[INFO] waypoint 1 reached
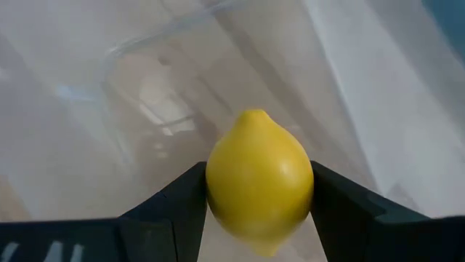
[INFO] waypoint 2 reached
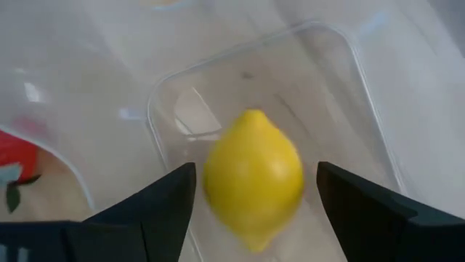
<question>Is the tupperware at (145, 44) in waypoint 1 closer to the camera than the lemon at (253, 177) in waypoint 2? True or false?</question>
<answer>False</answer>
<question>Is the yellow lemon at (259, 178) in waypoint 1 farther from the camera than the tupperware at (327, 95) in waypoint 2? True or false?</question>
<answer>False</answer>
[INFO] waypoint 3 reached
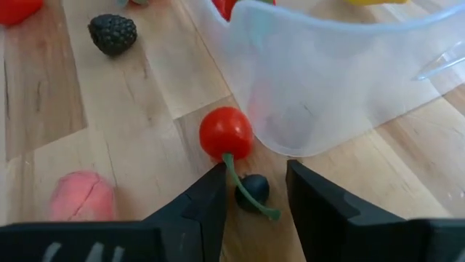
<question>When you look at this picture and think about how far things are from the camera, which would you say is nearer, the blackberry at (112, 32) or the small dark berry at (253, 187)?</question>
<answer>small dark berry</answer>
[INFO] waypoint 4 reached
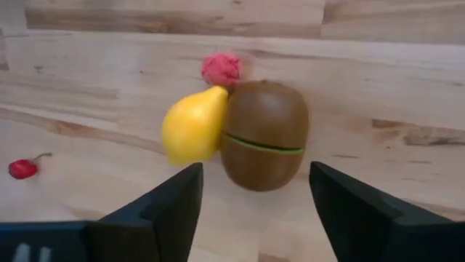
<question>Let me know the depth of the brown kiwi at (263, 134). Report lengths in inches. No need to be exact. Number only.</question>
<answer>5</answer>
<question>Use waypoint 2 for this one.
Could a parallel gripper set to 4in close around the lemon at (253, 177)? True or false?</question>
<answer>True</answer>
